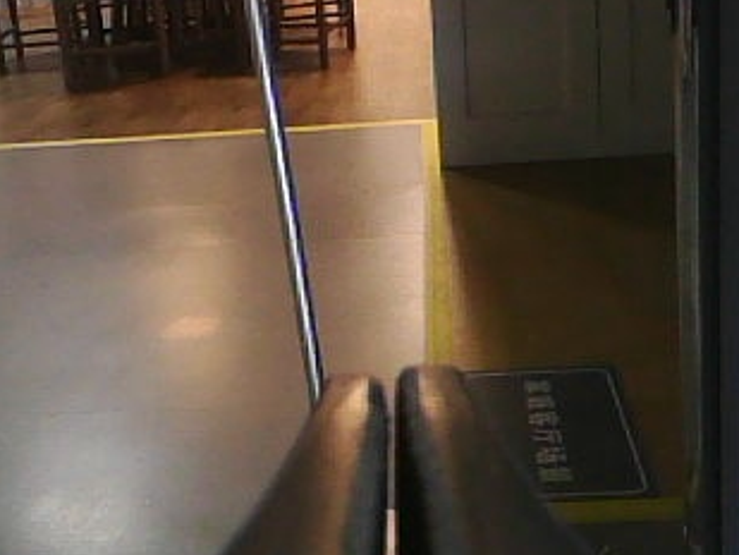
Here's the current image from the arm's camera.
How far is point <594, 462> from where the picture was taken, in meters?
1.94 m.

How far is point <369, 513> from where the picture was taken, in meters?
0.09 m.

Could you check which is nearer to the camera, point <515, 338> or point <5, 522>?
Point <5, 522>.

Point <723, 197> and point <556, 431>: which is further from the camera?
Point <556, 431>.

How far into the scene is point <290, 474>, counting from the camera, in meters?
0.10 m.

